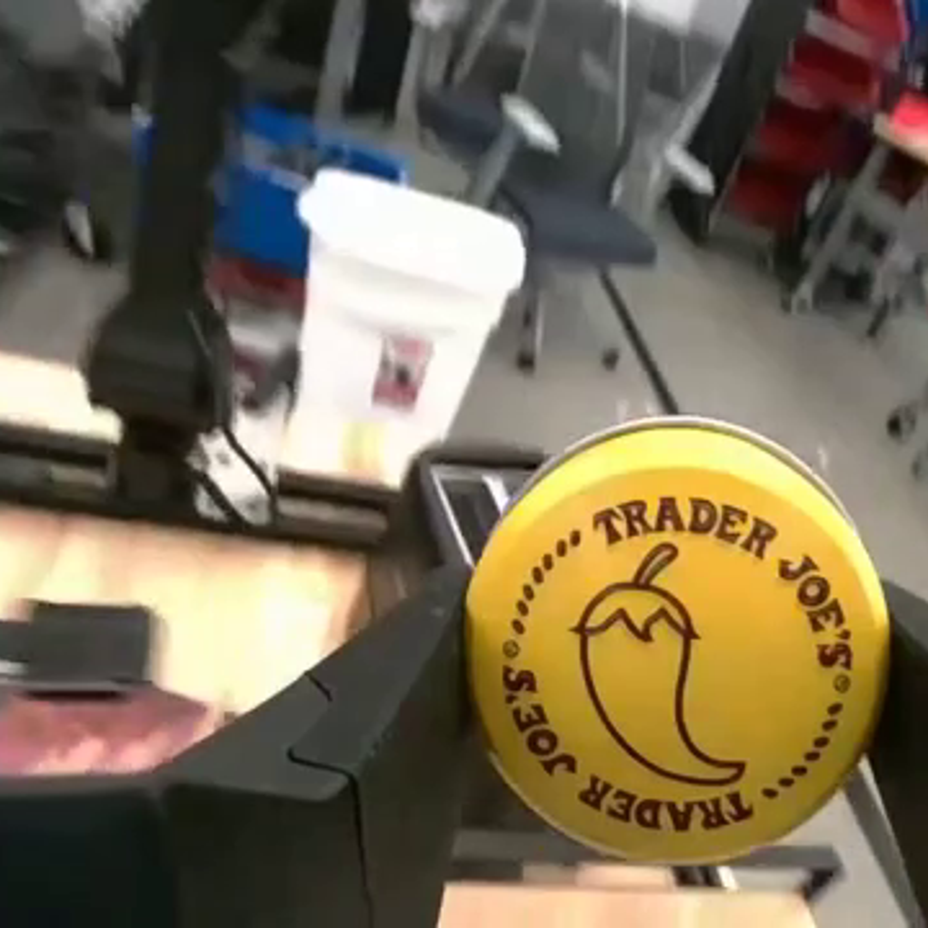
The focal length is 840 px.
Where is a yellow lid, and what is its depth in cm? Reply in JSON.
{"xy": [679, 619], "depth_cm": 8.6}
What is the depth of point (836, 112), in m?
4.002
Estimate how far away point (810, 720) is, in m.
0.088
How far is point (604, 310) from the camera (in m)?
3.314
